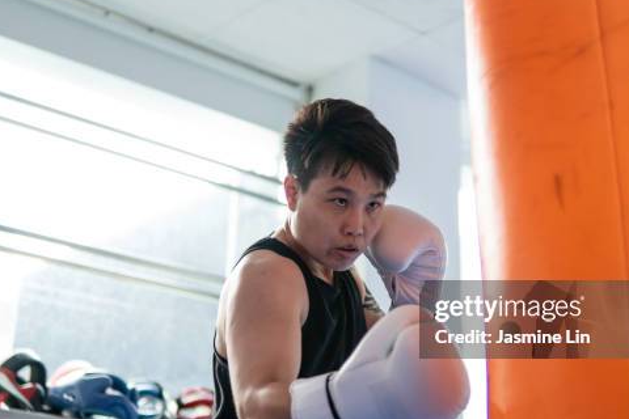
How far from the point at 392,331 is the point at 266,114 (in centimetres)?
320

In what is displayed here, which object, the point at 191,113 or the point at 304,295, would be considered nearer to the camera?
the point at 304,295

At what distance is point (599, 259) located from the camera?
116cm

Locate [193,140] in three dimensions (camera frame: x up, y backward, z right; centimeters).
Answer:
(30, -394, -52)

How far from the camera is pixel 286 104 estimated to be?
4172 millimetres

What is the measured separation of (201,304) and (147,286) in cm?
26

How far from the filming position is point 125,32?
3.71 meters

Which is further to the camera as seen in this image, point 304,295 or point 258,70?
point 258,70

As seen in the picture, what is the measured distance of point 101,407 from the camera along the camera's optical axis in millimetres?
2791

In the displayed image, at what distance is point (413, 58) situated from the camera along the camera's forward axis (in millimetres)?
4003

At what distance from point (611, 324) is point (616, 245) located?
0.10 m

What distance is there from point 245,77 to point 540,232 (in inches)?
117

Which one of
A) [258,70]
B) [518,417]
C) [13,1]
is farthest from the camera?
[258,70]

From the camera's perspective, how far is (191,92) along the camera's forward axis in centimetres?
385

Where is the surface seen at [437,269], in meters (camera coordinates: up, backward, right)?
(-0.11, -1.64, 0.22)

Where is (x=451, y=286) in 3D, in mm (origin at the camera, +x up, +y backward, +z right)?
(-127, -1502, 228)

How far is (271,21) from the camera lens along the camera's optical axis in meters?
3.72

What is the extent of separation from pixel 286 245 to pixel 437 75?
9.56 feet

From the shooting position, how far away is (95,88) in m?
3.67

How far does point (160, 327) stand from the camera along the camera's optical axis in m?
3.58

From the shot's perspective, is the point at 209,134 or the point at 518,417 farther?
the point at 209,134

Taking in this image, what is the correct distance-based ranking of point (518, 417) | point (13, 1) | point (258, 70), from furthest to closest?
point (258, 70) → point (13, 1) → point (518, 417)

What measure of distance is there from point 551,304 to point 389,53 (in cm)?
291
